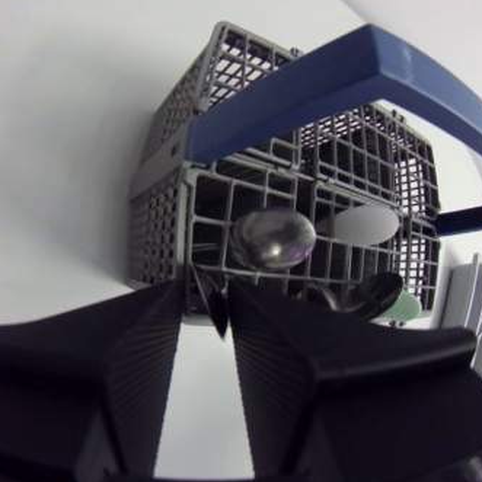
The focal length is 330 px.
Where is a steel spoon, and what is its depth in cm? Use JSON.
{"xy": [274, 238], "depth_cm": 12.2}
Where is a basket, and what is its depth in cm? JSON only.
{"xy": [176, 213], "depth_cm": 12.9}
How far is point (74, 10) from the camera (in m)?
0.242
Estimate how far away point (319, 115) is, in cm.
8.4
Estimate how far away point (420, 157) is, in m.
0.224
